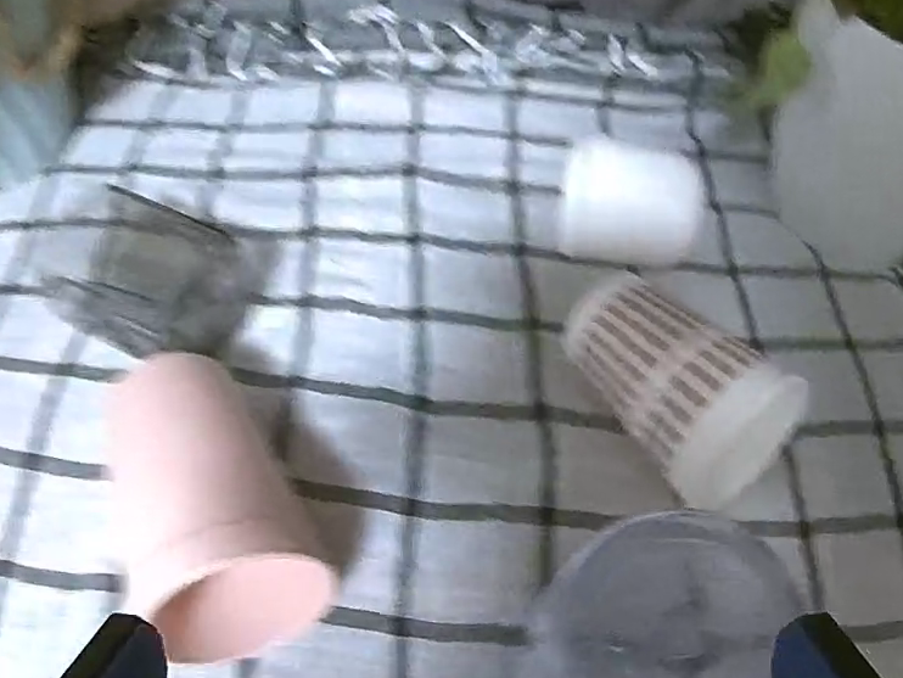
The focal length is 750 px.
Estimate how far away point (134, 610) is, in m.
0.222
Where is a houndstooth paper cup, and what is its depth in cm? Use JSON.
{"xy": [710, 409], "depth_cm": 27.4}
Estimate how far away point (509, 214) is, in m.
0.415
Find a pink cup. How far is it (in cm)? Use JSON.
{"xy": [223, 558], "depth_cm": 21.9}
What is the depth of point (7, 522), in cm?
29.3
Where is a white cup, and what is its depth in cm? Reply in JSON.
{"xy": [635, 206], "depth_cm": 35.5}
